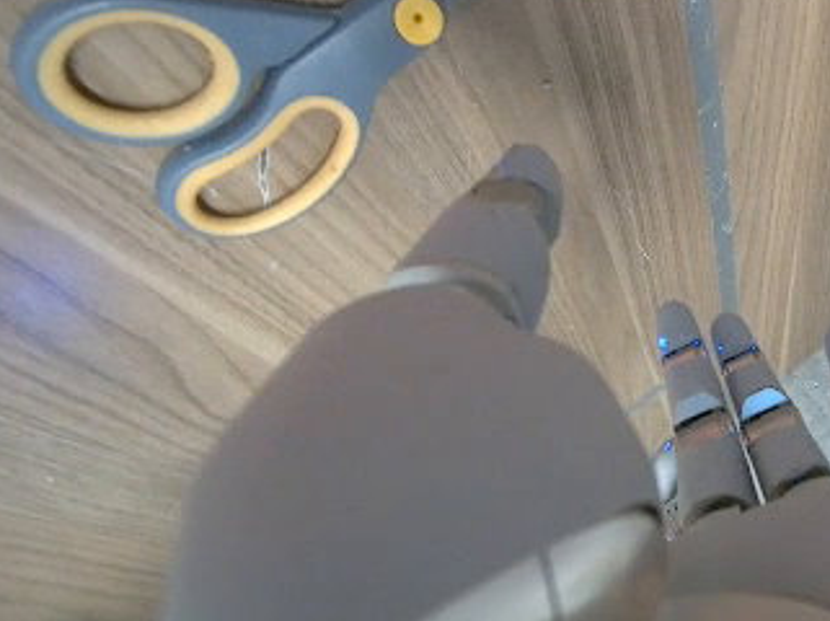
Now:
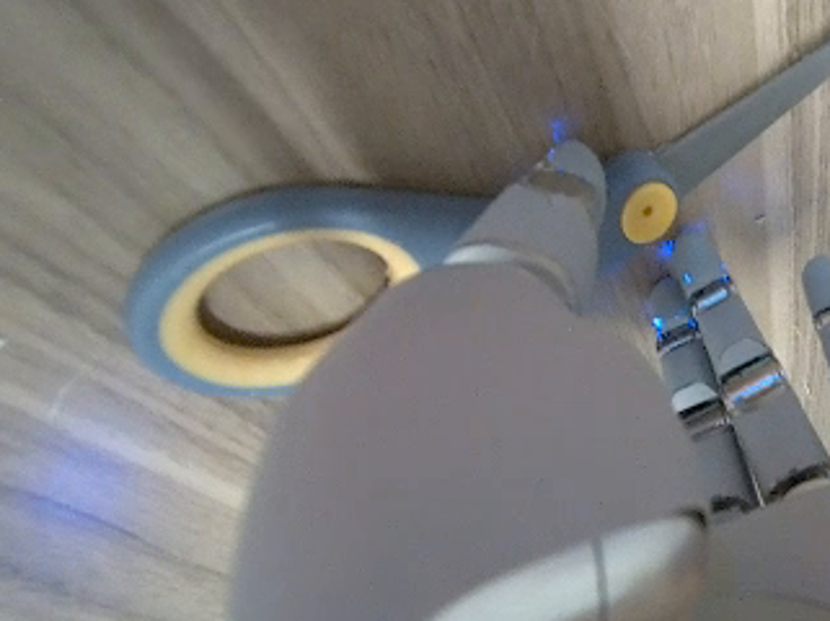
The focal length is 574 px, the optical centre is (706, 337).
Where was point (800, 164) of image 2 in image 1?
[572, 39]
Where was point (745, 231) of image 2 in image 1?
[535, 92]
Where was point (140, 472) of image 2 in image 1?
[51, 230]
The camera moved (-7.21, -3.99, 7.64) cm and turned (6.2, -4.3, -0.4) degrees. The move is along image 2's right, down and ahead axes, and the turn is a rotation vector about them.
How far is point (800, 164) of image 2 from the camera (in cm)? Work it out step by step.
Same point in image 1: (572, 39)
Lens distortion: small, but non-square pixels can throw off triangulation
Depth by eye ≈ 20.1 cm
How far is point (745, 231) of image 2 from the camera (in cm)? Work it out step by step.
Same point in image 1: (535, 92)
Lens distortion: small, but non-square pixels can throw off triangulation
Depth by eye ≈ 20.6 cm
